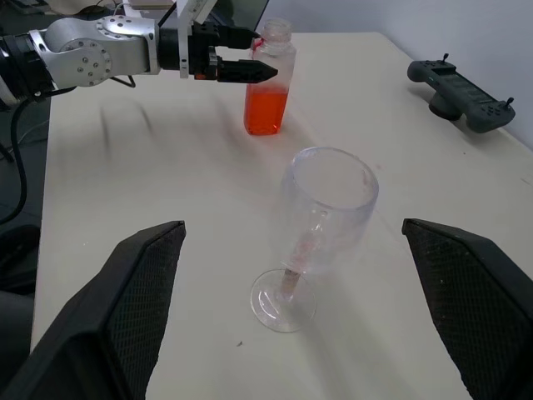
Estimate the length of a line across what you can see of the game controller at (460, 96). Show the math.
True size ≈ 20.5 cm
Opposite edges: (410, 63), (502, 125)
Size in pixels = √((502 − 410)² + (125 − 63)²) = 111 px
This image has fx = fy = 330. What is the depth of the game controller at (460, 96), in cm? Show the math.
Depth = focal length × true size ÷ size in pixels = 330 × 20.5 ÷ 111 = 60.9 cm
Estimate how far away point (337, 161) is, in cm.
22.2
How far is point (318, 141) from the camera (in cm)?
51.3
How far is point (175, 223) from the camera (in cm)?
9.8
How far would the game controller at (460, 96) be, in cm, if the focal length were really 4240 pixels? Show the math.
Depth = focal length × true size ÷ size in pixels = 4240 × 20.5 ÷ 111 = 783.1 cm
